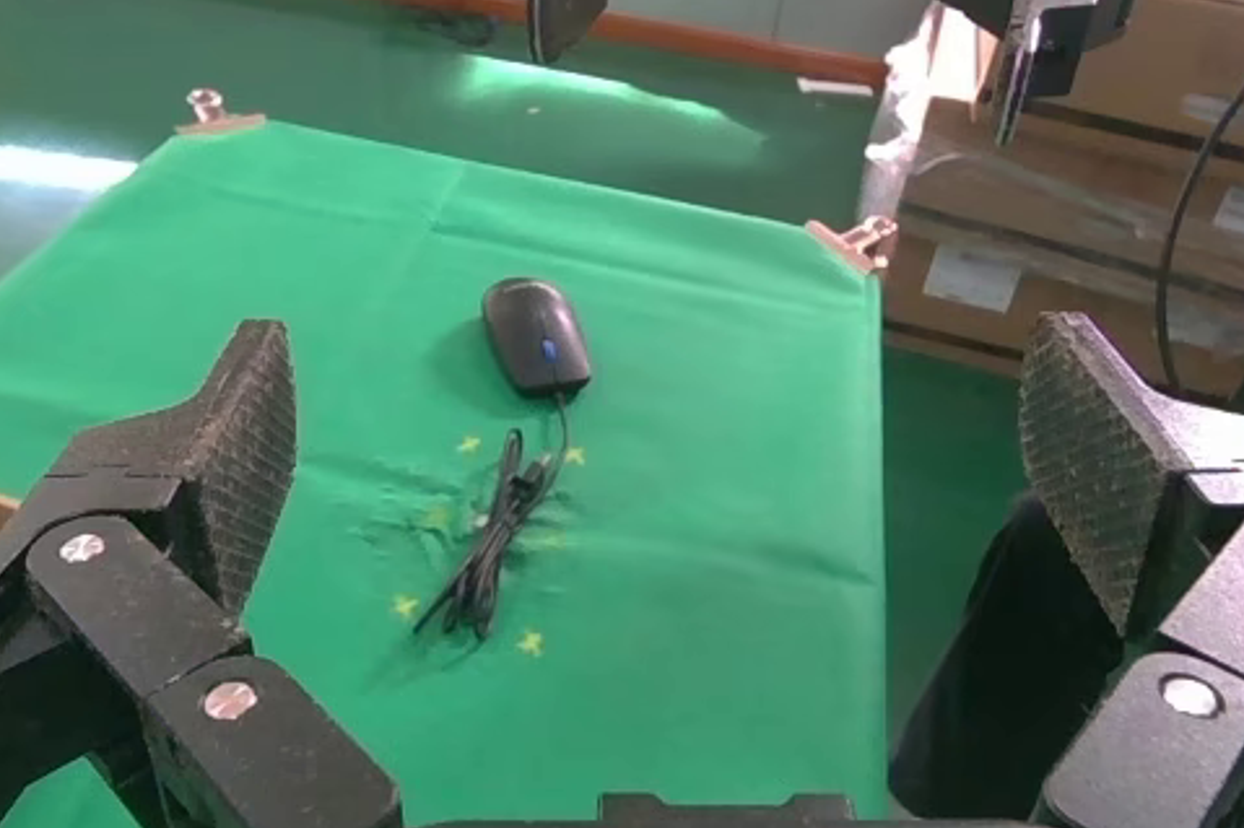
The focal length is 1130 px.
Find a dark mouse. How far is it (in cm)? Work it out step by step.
Position in the image: (536, 338)
Endpoints: (493, 355), (578, 323)
Span in the image = √((578 - 493)² + (355 - 323)²) = 91 px
Physical span ≈ 6.0 cm
Depth = focal length · physical span / span in the image = 1130 · 6.0 / 91 = 74.5 cm
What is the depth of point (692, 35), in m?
3.34
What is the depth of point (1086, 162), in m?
1.84
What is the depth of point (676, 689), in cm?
54.9
